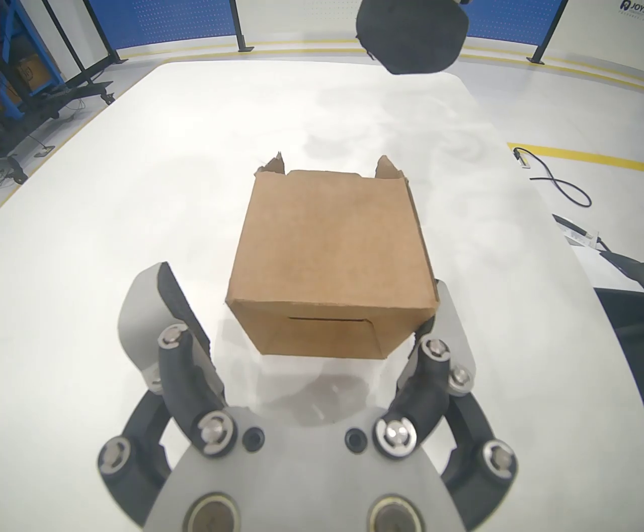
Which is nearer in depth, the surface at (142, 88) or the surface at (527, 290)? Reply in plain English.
Of the surface at (142, 88) and the surface at (527, 290), the camera is closer to the surface at (527, 290).

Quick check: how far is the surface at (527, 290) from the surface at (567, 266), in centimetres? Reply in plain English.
Straight-line distance, the surface at (527, 290) to the surface at (567, 266): 5.8 centimeters.

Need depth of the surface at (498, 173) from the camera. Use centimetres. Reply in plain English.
The distance from the camera to the surface at (498, 173) comes out to 26.7 centimeters.

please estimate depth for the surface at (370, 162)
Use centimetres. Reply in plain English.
Along the camera's viewing axis, the surface at (370, 162) is 27.4 centimeters out.

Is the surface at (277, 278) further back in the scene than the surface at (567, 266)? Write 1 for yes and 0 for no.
0

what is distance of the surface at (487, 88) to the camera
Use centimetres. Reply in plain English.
The range from the camera to the surface at (487, 88) is 173.6 centimeters.

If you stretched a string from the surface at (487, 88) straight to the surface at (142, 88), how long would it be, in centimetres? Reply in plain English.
Measured point to point, the surface at (487, 88) and the surface at (142, 88) are 240.9 centimeters apart.

